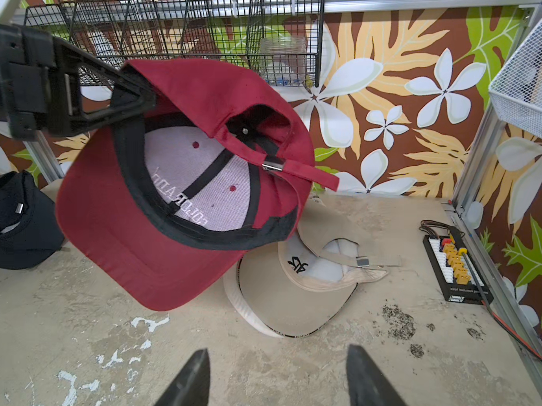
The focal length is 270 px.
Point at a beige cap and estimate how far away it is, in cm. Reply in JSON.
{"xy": [297, 287], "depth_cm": 43.3}
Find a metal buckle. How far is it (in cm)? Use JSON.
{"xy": [274, 163], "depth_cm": 26.7}
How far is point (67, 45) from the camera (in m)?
0.184
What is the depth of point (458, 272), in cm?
45.6
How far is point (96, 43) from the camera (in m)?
0.616
